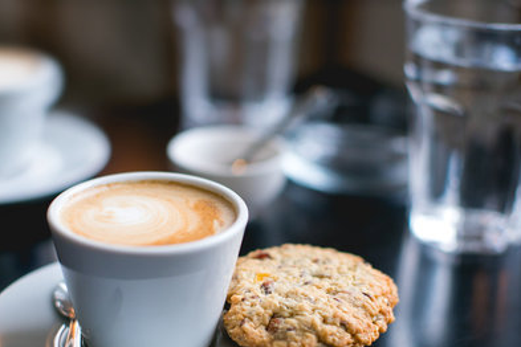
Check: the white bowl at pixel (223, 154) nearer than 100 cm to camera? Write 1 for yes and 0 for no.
1
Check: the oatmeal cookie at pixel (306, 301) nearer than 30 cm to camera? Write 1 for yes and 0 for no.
0
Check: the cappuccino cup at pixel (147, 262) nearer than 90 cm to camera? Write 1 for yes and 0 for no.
1
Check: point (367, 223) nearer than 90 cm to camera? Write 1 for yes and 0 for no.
1
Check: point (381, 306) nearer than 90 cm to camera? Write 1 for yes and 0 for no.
1
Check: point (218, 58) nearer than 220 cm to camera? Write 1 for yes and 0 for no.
1
